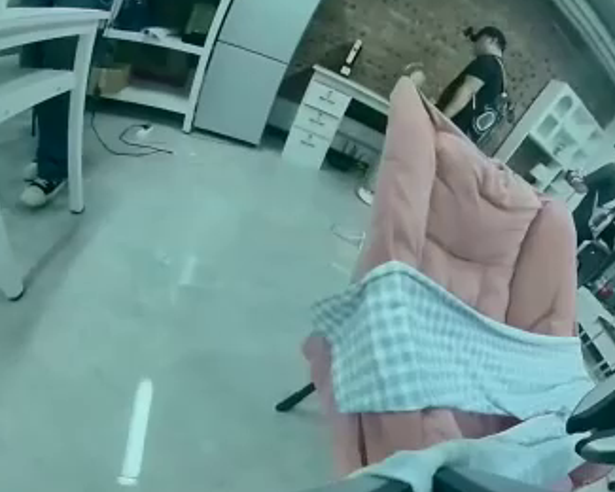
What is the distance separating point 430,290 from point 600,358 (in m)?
3.076

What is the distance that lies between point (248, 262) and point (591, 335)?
315.5cm

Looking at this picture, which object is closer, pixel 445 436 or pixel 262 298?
pixel 445 436

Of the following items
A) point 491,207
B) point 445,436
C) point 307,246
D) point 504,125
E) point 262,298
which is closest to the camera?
point 445,436

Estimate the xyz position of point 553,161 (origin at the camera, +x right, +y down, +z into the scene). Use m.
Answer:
(2.768, -1.241, 2.660)

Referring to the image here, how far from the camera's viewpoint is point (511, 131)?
2.718 meters

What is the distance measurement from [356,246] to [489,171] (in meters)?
1.241

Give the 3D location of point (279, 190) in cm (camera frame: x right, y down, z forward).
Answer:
(-19.3, -37.1, 206.2)

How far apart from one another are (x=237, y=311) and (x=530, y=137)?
3296mm

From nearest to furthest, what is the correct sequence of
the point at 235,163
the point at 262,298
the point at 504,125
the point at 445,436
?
the point at 445,436
the point at 262,298
the point at 235,163
the point at 504,125

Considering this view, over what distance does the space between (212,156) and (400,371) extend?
7.173 feet

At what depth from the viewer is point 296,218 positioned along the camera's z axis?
1830 mm

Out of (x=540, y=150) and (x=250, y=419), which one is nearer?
(x=250, y=419)

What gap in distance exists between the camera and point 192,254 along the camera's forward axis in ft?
4.326

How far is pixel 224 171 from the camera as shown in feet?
6.705

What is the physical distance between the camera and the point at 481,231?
56.5cm

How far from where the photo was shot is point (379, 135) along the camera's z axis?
112.72 inches

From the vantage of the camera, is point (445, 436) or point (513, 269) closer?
point (445, 436)

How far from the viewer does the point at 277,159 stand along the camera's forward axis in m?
2.507

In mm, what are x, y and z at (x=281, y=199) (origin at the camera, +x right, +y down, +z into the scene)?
(-170, -293, 1960)

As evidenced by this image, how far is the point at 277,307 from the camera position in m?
1.190

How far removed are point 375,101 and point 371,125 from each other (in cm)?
55.3

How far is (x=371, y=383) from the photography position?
30.7 centimetres
